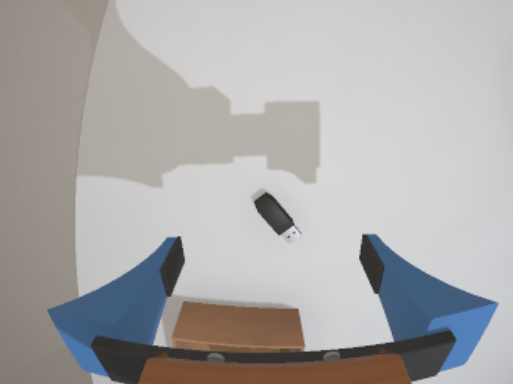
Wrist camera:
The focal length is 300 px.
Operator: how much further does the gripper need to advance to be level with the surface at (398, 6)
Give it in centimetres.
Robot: 8.3cm
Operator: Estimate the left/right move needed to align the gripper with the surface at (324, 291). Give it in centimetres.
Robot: right 4.7cm
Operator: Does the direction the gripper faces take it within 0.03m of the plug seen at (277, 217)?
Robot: yes
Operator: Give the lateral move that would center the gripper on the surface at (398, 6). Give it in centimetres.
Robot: right 9.6cm
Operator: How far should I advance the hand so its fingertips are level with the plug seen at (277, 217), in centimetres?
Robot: 6.0cm
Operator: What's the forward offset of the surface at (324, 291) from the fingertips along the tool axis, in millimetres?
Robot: 66mm
